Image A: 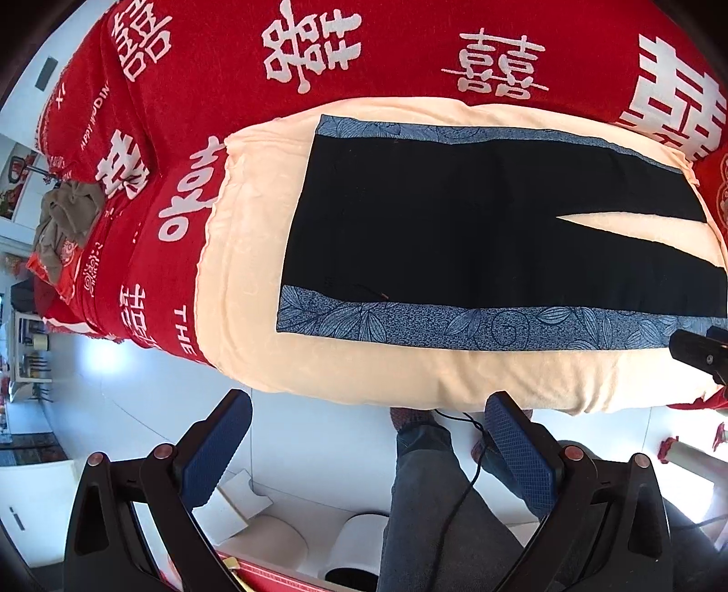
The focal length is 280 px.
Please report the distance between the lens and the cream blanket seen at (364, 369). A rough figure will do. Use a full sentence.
The distance from the camera to the cream blanket seen at (364, 369) is 37 cm.
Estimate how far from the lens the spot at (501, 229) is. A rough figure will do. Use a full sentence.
In this image, the depth of the spot at (501, 229) is roughly 32 cm.
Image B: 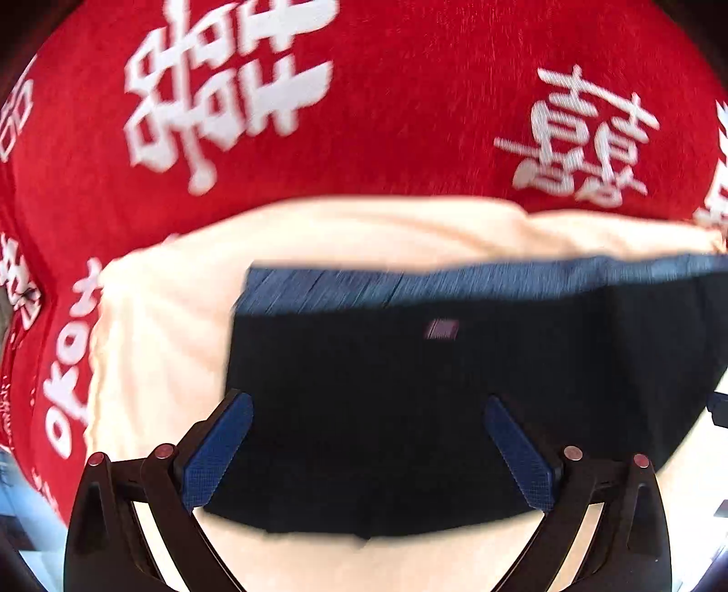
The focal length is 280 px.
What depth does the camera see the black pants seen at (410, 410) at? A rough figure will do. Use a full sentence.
The black pants seen at (410, 410) has a depth from the camera of 16 cm.
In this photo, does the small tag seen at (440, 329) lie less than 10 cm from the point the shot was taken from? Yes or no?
No
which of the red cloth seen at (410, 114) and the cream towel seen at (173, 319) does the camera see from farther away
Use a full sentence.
Between the red cloth seen at (410, 114) and the cream towel seen at (173, 319), the more distant from the lens is the cream towel.
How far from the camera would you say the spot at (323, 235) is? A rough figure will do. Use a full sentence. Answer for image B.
From where the picture was taken, the spot at (323, 235) is about 25 cm away.
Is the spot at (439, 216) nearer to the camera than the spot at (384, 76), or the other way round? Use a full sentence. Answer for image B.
In the depth comparison of the spot at (384, 76) and the spot at (439, 216), the closer one is the spot at (384, 76).
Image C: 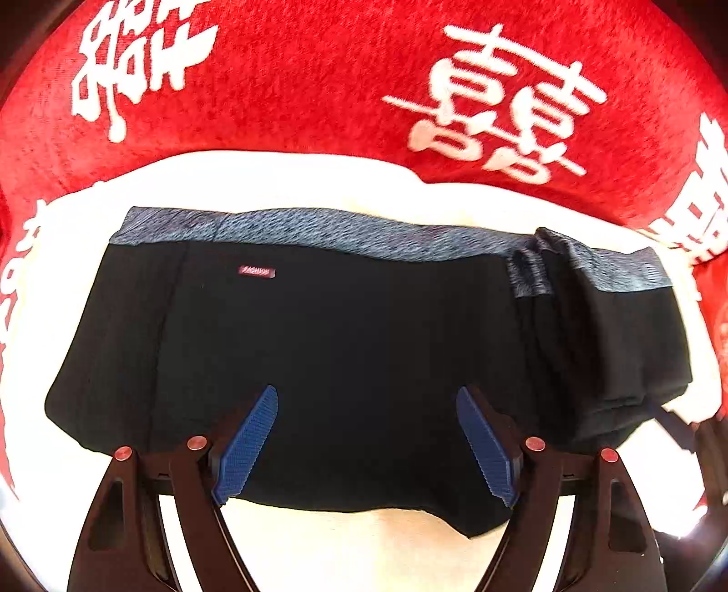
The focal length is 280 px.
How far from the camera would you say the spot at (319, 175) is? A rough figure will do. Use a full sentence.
The z-distance from the camera to the spot at (319, 175) is 21 cm.
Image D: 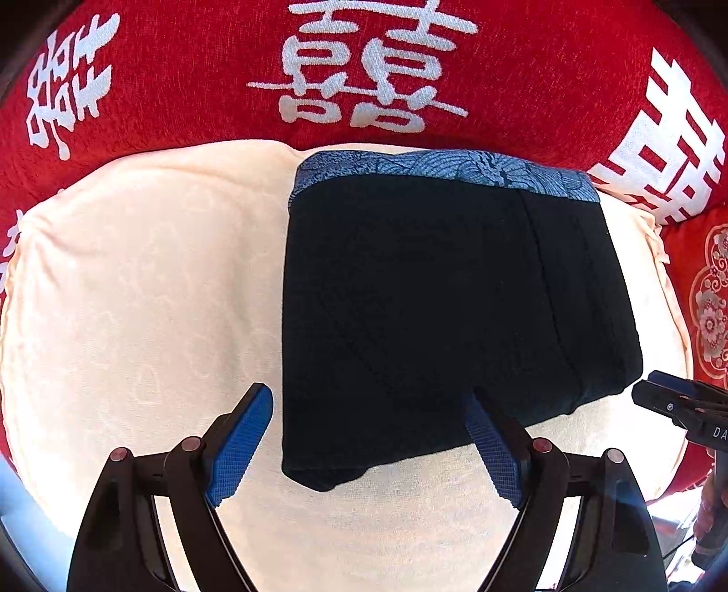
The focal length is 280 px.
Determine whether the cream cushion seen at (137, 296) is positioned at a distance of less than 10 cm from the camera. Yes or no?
No
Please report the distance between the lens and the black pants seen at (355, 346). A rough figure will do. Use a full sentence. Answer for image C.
Relative to the camera, the black pants seen at (355, 346) sits at a depth of 17 cm.
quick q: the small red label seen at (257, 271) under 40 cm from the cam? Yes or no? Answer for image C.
Yes
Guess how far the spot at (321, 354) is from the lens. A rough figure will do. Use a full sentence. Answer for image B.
From the lens, the spot at (321, 354) is about 18 cm away.
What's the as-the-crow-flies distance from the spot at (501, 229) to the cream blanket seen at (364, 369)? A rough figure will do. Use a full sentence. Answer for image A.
The 3D distance between the spot at (501, 229) and the cream blanket seen at (364, 369) comes to 26 cm.
